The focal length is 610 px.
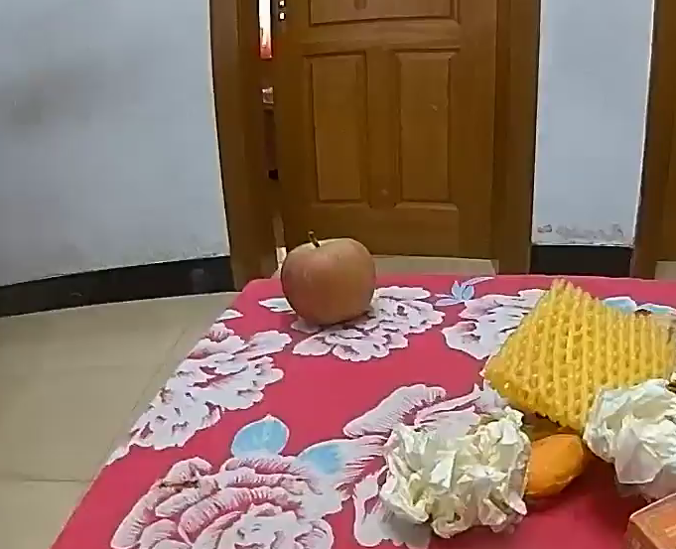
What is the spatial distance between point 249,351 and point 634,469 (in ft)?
0.949

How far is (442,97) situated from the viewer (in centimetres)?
201.5

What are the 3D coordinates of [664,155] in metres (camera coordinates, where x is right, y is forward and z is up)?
(1.030, 1.777, 0.439)

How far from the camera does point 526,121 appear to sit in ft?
5.861

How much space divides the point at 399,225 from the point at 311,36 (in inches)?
30.39

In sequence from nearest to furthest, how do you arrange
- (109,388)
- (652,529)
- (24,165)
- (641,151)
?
1. (652,529)
2. (109,388)
3. (641,151)
4. (24,165)

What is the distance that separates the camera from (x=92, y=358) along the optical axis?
5.754 ft

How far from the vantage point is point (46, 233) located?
81.97 inches

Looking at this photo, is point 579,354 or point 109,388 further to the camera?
point 109,388

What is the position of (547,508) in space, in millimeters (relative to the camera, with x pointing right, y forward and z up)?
(94, 251, -106)

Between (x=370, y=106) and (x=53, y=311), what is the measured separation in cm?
138.6

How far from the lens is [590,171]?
1816mm

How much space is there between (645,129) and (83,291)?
2.001 m

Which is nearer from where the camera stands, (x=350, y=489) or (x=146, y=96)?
(x=350, y=489)

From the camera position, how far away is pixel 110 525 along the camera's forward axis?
270 mm

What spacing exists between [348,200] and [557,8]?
3.282ft

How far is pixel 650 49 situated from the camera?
164.5 cm

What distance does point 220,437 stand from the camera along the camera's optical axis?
33.5 centimetres

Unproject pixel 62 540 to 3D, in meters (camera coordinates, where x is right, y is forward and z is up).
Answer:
(-0.144, 0.262, -0.120)

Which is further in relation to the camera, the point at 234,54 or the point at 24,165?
the point at 24,165

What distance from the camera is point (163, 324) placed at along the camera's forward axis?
1.923 metres

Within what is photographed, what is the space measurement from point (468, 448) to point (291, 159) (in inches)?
82.41

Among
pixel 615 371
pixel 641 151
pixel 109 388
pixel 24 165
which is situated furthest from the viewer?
pixel 24 165
